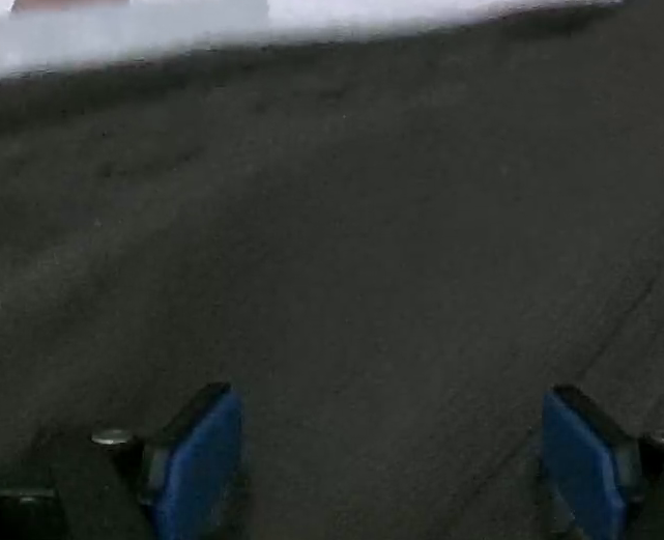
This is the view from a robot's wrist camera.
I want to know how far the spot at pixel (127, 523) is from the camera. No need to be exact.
82 mm
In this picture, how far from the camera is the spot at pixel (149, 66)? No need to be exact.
321 mm
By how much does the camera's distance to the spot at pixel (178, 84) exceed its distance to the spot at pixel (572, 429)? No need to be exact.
204 mm
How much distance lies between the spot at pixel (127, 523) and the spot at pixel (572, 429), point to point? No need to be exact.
73 mm
